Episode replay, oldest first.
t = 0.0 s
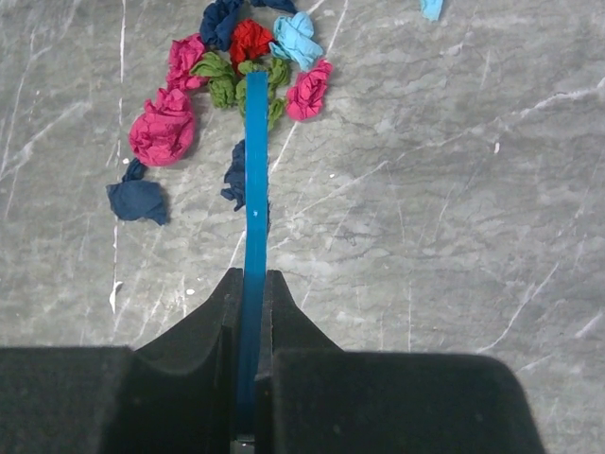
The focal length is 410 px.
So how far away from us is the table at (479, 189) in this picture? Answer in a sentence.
Along the camera's viewing axis, the table at (479, 189) is 33.3 centimetres out.
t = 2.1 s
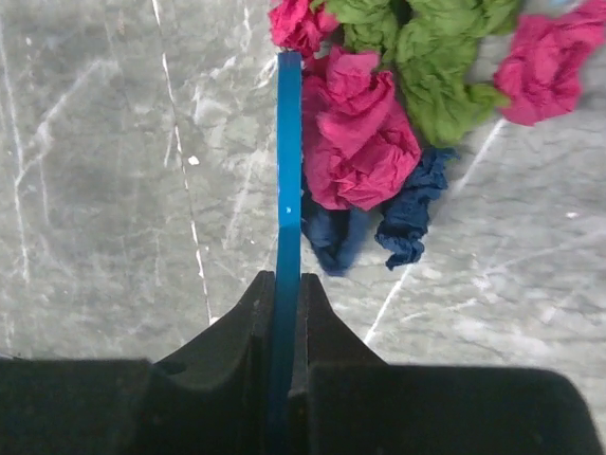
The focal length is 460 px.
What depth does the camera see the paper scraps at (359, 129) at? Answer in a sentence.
The distance between the camera and the paper scraps at (359, 129) comes out to 18.1 centimetres.
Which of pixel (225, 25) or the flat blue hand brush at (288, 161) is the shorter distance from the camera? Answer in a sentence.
Of pixel (225, 25) and the flat blue hand brush at (288, 161), the one in front from the camera's view is the flat blue hand brush at (288, 161).
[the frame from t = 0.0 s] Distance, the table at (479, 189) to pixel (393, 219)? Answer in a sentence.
The estimated distance from pixel (393, 219) to the table at (479, 189) is 7.0 centimetres.
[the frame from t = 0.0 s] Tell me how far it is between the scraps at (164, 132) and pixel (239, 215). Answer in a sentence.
As the crow flies, the scraps at (164, 132) to pixel (239, 215) is 9.9 centimetres.
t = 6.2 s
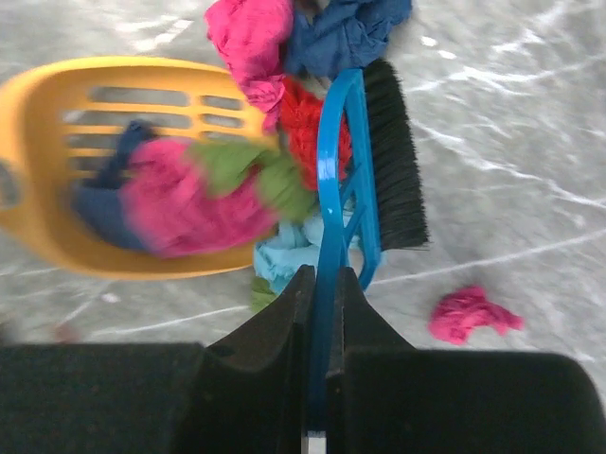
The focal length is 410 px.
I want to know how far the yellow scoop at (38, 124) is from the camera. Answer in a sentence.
The distance between the lens and the yellow scoop at (38, 124) is 18.2 centimetres.
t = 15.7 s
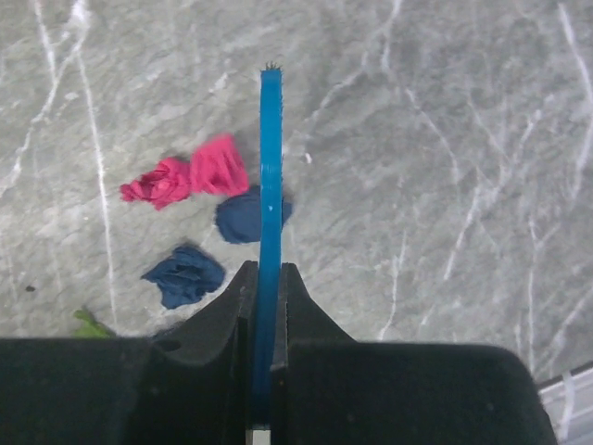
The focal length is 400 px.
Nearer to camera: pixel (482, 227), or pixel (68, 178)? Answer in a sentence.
In the depth comparison of pixel (482, 227) and pixel (68, 178), the closer one is pixel (68, 178).
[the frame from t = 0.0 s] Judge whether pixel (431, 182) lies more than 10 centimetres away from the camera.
yes
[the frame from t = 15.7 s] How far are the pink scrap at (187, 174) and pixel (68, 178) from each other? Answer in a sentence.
The Euclidean distance from the pink scrap at (187, 174) to pixel (68, 178) measures 9.1 centimetres.
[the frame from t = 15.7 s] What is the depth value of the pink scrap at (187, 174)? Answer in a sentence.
The range from the camera to the pink scrap at (187, 174) is 28.6 centimetres.
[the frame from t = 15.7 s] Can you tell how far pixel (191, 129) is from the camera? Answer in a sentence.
The estimated depth of pixel (191, 129) from the camera is 29.3 centimetres.
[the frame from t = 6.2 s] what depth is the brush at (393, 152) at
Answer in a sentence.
Looking through the camera, the brush at (393, 152) is about 19.6 centimetres away.
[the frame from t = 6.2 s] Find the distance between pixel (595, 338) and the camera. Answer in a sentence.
The camera sees pixel (595, 338) at a depth of 25.1 centimetres.
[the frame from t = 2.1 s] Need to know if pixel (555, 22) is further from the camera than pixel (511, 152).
no
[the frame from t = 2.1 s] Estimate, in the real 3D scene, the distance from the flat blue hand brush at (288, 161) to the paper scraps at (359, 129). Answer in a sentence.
The Euclidean distance from the flat blue hand brush at (288, 161) to the paper scraps at (359, 129) measures 6.9 centimetres.
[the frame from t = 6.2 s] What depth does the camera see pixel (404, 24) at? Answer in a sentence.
The estimated depth of pixel (404, 24) from the camera is 18.1 centimetres.
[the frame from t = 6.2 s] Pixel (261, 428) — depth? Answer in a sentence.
In camera coordinates, pixel (261, 428) has a depth of 5.6 centimetres.
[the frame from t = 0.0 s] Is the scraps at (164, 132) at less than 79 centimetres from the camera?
yes
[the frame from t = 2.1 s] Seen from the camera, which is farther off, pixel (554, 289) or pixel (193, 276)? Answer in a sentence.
As for pixel (554, 289) and pixel (193, 276), the farther away is pixel (193, 276).
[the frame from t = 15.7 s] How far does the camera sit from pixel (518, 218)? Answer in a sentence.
Pixel (518, 218) is at a depth of 34.0 centimetres.
